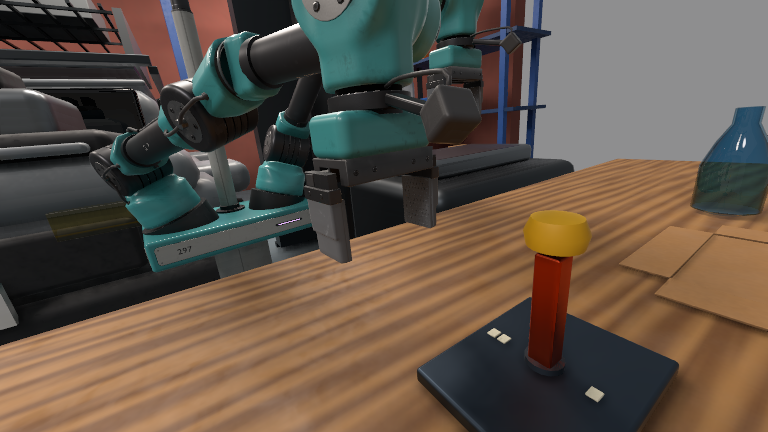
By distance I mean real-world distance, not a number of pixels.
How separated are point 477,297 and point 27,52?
3016 mm

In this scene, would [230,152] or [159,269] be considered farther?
[230,152]

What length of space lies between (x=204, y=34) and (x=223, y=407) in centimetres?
689.8

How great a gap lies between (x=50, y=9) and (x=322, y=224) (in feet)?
12.867

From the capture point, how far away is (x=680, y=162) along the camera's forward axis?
3.263 feet

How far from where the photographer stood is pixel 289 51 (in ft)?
1.077

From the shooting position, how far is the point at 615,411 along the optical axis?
0.189m

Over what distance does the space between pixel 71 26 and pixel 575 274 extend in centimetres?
420.0

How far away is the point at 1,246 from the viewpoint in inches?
40.88

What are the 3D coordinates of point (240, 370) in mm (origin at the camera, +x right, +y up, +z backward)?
(-131, -141, -267)

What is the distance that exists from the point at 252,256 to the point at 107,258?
2.460ft

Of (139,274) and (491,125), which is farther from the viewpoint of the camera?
(491,125)

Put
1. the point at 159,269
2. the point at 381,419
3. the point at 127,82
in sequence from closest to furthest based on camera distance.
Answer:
the point at 381,419 < the point at 159,269 < the point at 127,82

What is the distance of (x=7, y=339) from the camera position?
1.056m

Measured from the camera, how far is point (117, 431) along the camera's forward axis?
22.0 centimetres

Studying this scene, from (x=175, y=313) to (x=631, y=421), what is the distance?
17.84 inches

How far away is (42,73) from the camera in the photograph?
7.911 ft

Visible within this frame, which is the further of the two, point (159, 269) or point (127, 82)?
point (127, 82)

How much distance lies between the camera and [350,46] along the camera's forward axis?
7.93 inches

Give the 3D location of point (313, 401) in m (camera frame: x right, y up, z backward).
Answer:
(-0.055, -0.145, -0.230)

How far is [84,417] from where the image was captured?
0.234m

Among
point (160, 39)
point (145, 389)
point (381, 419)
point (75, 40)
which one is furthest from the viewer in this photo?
point (160, 39)

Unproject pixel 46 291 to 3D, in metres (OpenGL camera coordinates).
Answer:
(-1.332, -0.298, -1.158)
